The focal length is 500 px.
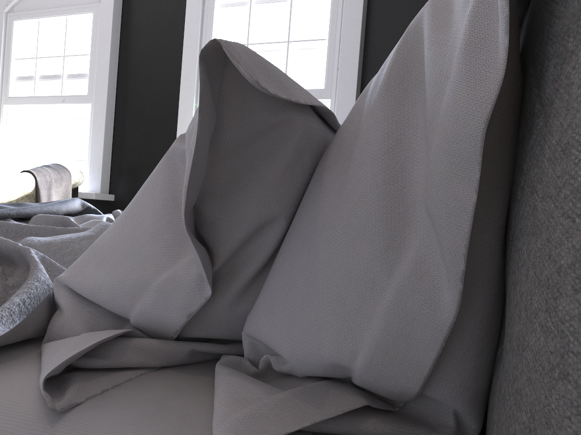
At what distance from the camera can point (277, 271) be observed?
605 millimetres

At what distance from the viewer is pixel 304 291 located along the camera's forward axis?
55 centimetres

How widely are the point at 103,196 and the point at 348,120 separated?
17.2ft

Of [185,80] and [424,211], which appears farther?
[185,80]

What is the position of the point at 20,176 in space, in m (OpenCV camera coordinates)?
(-2.21, -0.42, 4.12)

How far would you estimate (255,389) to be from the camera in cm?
53

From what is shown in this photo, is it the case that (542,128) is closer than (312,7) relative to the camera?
Yes

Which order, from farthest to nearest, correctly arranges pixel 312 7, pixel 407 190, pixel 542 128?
1. pixel 312 7
2. pixel 407 190
3. pixel 542 128

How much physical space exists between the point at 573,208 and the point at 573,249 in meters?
0.02

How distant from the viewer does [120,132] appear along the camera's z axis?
5547 mm

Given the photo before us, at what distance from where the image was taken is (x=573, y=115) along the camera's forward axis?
1.02 ft

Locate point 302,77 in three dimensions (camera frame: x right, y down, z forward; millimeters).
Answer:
(113, -1390, 4663)

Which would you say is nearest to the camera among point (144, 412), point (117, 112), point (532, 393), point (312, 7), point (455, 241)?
point (532, 393)

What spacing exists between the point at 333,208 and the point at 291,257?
8 cm

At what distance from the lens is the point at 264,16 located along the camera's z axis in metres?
4.82

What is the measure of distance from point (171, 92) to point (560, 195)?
5.37m

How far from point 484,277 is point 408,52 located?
23cm

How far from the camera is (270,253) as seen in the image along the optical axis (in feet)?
2.11

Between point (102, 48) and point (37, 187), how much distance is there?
206 cm

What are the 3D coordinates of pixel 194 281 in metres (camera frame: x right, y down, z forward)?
(-0.12, 0.07, 0.63)

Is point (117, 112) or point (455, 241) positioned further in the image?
point (117, 112)

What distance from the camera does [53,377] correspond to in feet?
1.99

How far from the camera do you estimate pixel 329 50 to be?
454 cm
